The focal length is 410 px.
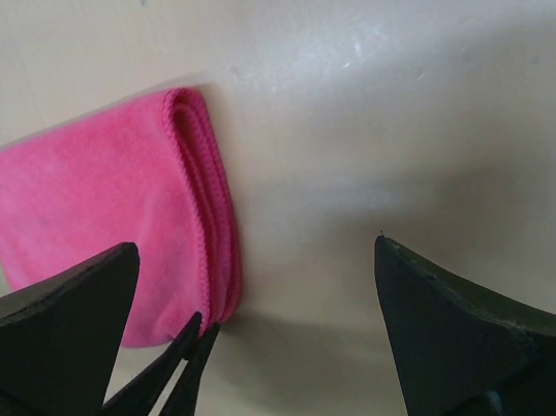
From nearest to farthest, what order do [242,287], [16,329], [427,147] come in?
1. [16,329]
2. [427,147]
3. [242,287]

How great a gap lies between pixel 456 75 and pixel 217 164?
12.0 cm

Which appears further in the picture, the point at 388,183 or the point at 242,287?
the point at 242,287

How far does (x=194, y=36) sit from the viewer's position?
19.7 centimetres

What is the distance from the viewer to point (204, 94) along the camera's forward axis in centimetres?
20.7

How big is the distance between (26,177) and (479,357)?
0.320 m

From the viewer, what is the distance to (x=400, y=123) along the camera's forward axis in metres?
0.162

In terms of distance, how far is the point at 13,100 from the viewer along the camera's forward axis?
0.993ft

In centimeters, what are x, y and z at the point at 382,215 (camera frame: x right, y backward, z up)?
(4.6, -18.0, -0.3)

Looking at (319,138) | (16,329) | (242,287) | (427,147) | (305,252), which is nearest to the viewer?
(16,329)

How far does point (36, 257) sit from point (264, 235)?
0.231 metres

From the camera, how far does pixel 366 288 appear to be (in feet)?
0.647

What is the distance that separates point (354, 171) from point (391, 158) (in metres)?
0.017

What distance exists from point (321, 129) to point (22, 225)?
27.9 cm

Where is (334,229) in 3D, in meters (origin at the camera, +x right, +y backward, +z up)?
(0.027, -0.195, -0.010)

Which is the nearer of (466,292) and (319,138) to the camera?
(466,292)

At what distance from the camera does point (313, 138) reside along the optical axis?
0.603 ft

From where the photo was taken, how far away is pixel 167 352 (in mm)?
207

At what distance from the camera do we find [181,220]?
223 mm

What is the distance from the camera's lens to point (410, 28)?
148mm

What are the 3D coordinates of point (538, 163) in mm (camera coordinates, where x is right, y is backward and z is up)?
(91, -143, 16)

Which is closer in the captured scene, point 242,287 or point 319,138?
point 319,138

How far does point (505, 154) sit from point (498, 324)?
0.095 m
